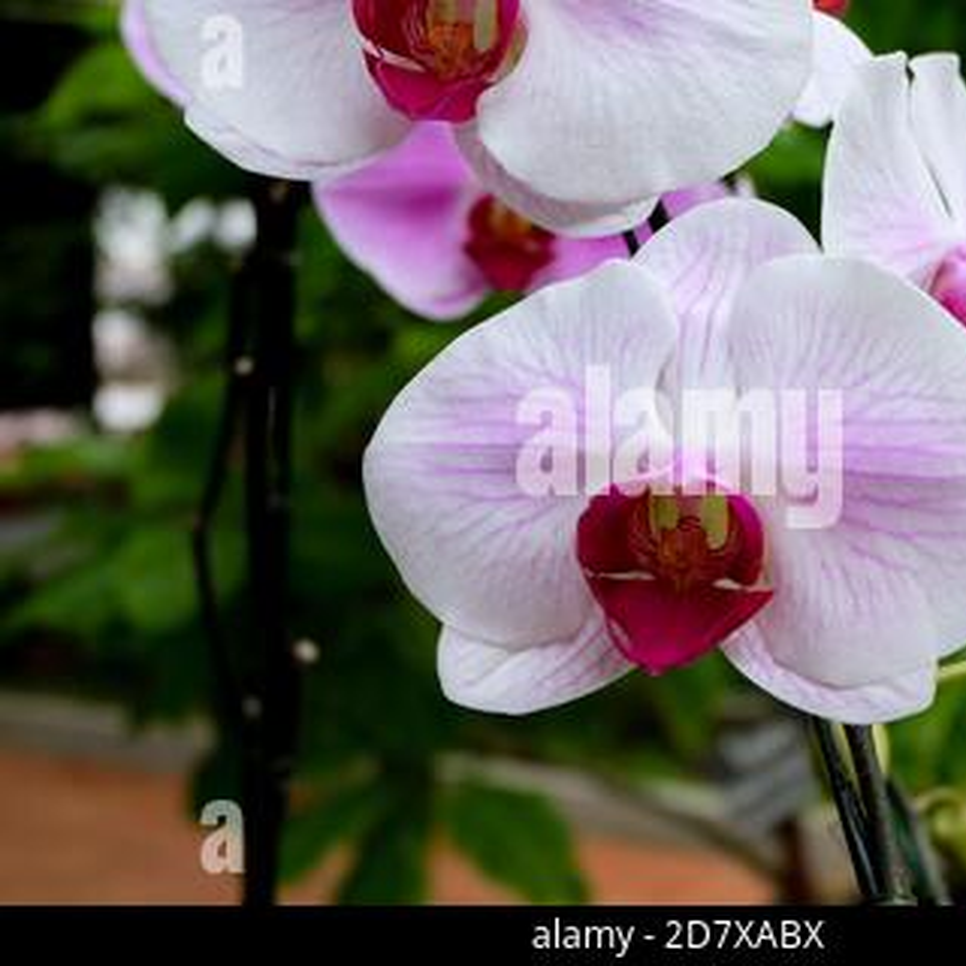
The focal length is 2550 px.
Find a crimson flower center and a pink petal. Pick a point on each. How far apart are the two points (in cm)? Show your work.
Crimson flower center: pixel (671, 572), depth ≈ 37.3 cm
Pink petal: pixel (895, 475), depth ≈ 37.4 cm
Difference in the image plane ≈ 3.6 cm
Depth difference = 37.4 − 37.3 = 0.1 cm
Total distance = √(difference in the image plane² + depth difference²) = √(3.6² + 0.1²) = 3.6 cm
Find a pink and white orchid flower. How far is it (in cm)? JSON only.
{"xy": [692, 514], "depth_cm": 38.1}
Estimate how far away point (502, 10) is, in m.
0.376
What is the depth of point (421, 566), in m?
0.375
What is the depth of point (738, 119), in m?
0.367
